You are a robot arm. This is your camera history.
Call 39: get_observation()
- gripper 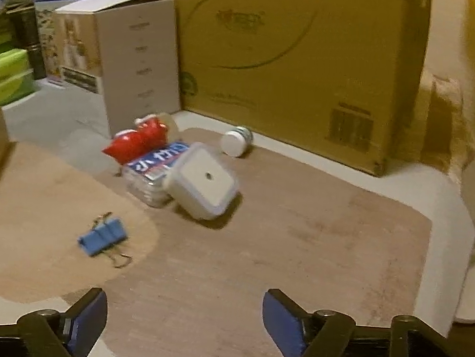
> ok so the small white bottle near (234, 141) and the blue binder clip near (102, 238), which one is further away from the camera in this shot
The small white bottle.
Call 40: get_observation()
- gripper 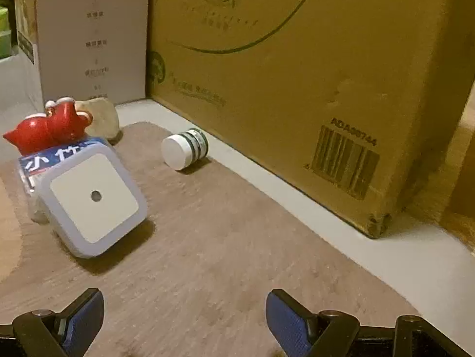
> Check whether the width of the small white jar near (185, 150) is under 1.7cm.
Nope.
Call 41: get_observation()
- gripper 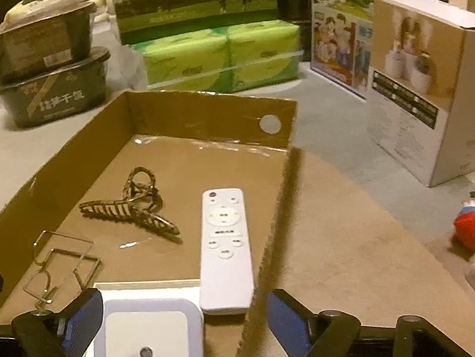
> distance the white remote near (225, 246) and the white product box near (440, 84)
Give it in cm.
26.0cm.
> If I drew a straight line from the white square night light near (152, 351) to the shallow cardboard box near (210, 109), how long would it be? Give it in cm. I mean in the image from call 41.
29.4cm.
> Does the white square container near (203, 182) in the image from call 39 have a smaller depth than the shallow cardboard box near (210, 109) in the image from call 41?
Yep.
